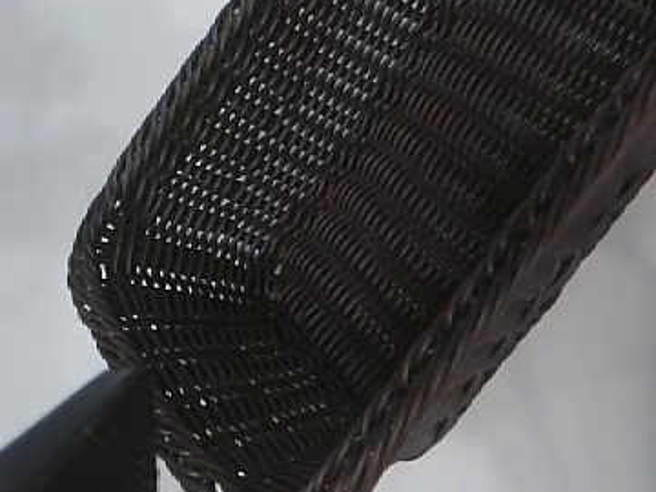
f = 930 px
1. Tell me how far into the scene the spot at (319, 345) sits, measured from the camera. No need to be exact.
About 0.41 m.
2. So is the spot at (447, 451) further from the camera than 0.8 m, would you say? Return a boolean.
False
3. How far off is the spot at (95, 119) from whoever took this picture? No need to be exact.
About 0.59 m.
